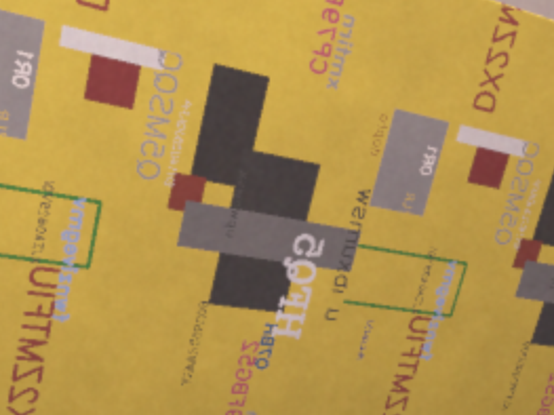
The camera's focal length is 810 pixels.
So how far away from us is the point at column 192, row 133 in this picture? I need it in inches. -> About 11.5 inches from the camera.
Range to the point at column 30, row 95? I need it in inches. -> I'd say 10.6 inches.
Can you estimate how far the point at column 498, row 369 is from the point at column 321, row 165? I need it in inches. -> ~5.3 inches
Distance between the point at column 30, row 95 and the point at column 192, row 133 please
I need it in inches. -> Roughly 2.2 inches.
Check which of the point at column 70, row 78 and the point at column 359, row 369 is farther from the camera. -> I think the point at column 359, row 369.
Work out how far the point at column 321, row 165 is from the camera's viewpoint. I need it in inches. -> That's 12.3 inches.
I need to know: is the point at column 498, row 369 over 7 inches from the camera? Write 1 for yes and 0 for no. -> 1
